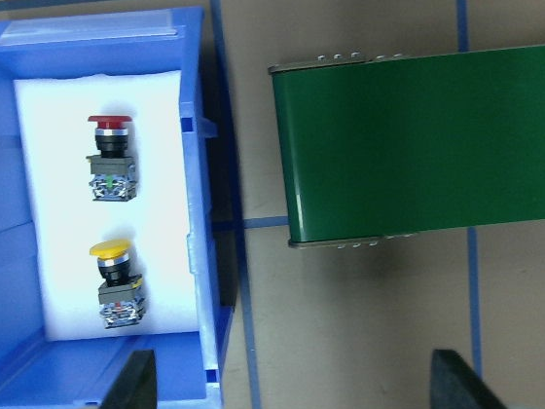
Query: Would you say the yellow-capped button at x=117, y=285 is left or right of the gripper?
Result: left
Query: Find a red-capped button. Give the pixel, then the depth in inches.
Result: x=109, y=153, 15.9 inches
